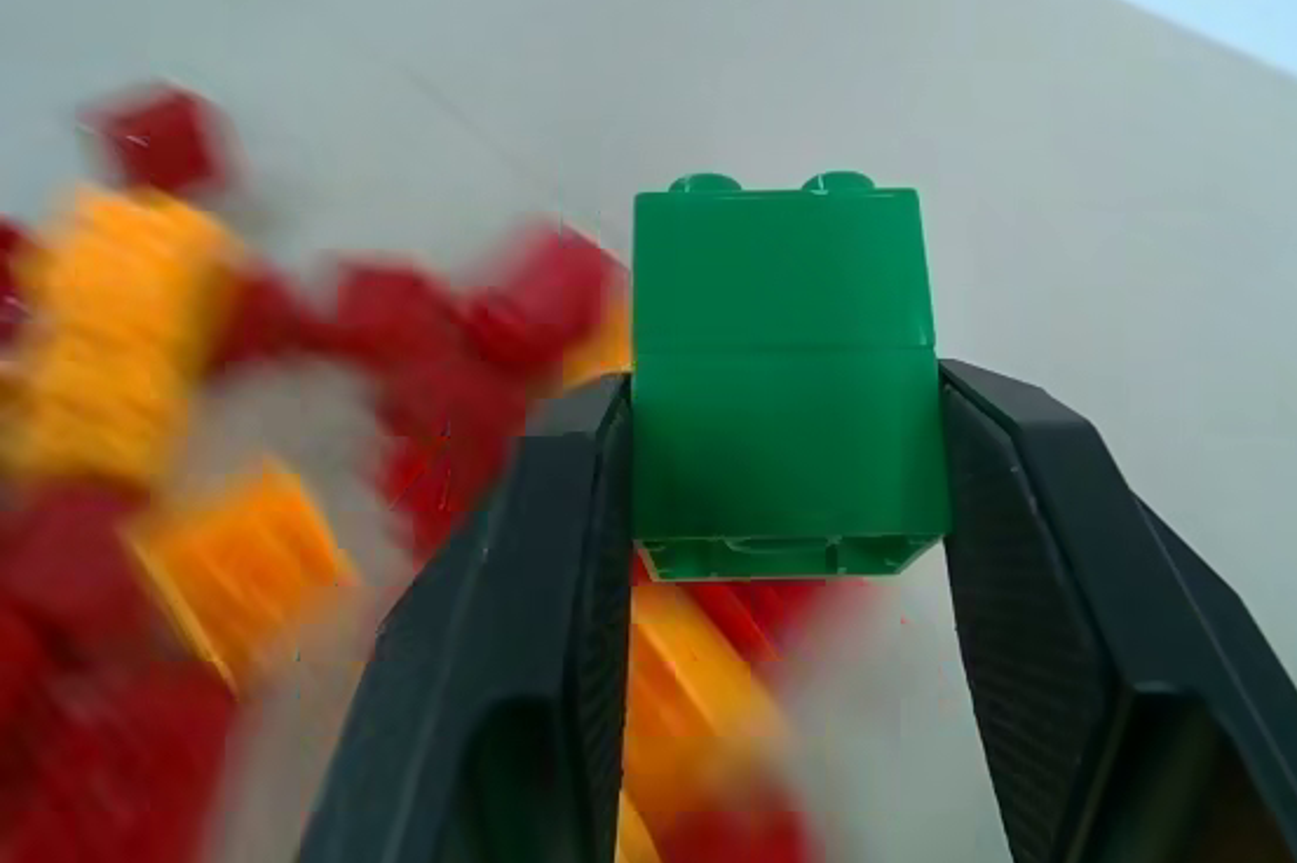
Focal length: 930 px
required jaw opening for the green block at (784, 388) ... 3 cm.
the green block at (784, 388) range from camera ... 9 cm.
